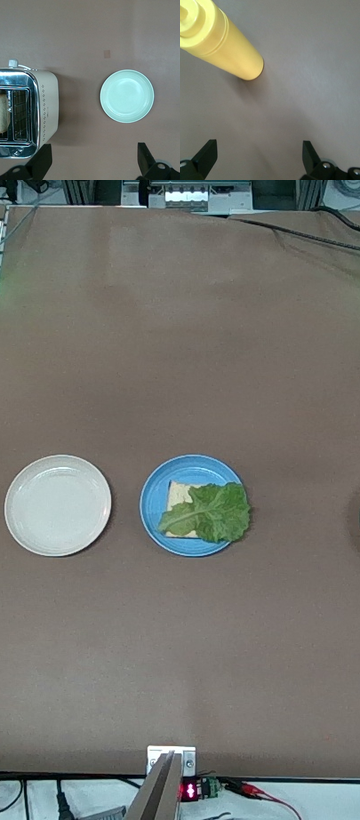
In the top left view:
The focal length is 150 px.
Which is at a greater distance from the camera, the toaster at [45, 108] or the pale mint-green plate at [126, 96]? The pale mint-green plate.
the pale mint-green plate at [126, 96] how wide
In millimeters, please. 201 millimeters.
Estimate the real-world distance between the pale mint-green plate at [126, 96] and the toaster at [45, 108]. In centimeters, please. 28.9 centimeters.
